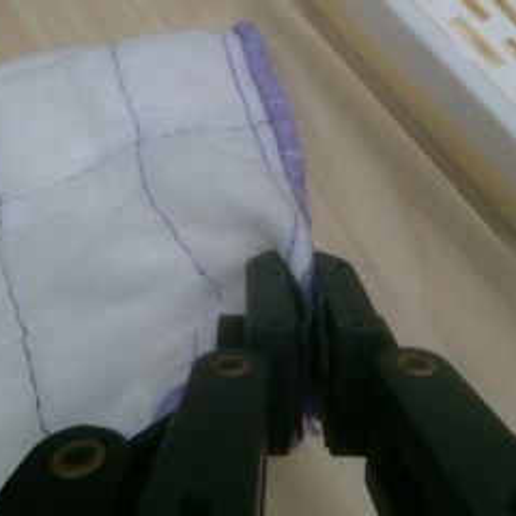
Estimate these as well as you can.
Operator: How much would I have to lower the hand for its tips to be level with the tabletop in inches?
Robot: 1.0
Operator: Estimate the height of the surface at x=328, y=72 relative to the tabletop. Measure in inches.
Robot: 0.0
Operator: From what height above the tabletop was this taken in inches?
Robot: 5.4
